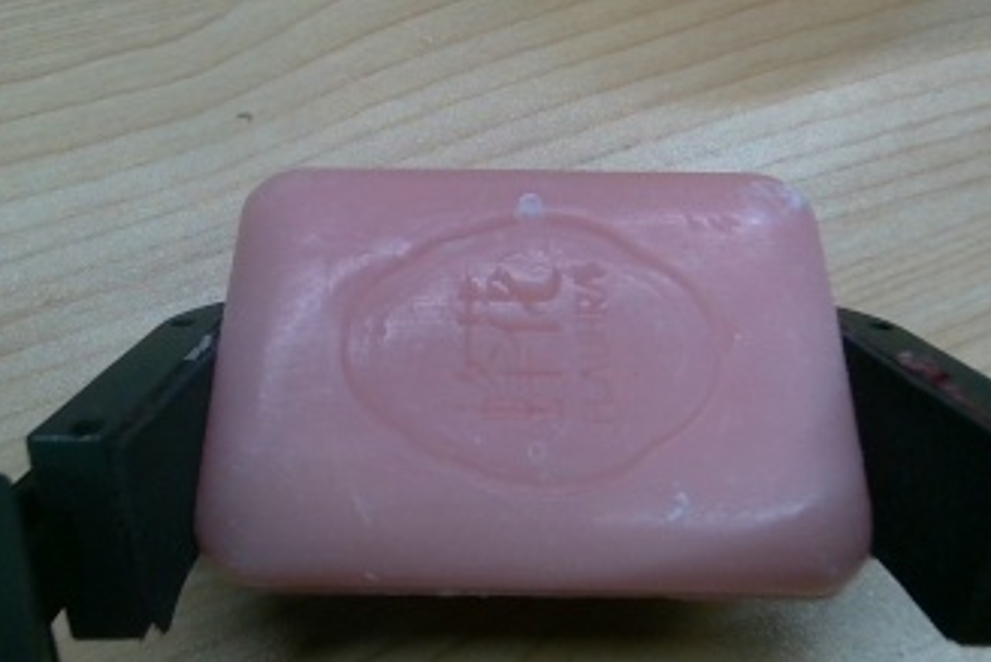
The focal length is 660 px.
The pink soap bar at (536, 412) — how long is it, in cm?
7.2 centimeters
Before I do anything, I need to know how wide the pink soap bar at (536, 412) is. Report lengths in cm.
4.7 centimeters
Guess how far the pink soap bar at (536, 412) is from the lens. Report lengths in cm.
7.0 centimeters
